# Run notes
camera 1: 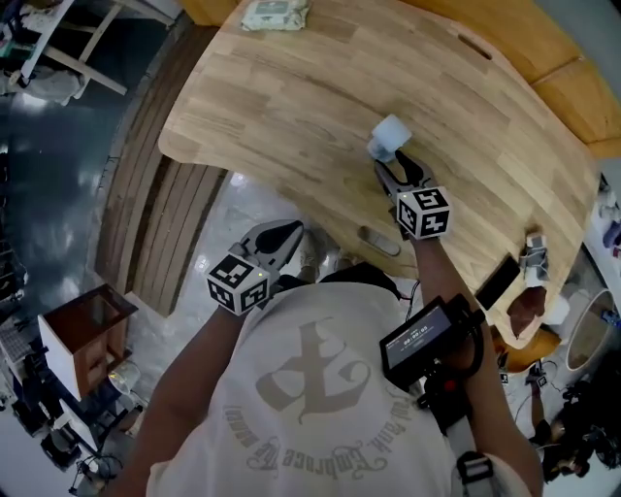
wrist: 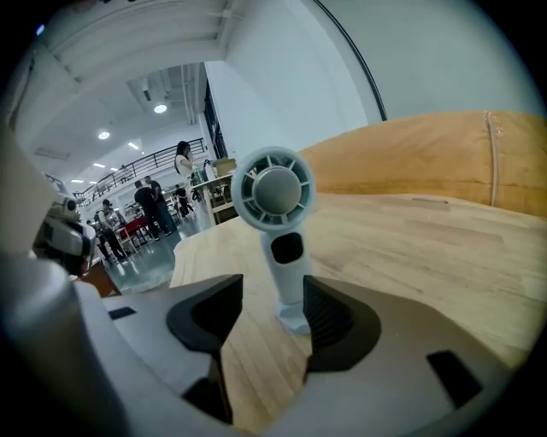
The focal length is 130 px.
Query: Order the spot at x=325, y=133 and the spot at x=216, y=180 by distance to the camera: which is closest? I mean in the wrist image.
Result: The spot at x=325, y=133.
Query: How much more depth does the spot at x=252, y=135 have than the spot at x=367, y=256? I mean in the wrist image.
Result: 1.10 metres.
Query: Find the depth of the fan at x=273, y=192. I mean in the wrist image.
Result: 0.08 metres.
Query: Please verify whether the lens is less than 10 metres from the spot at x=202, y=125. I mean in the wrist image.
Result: Yes.
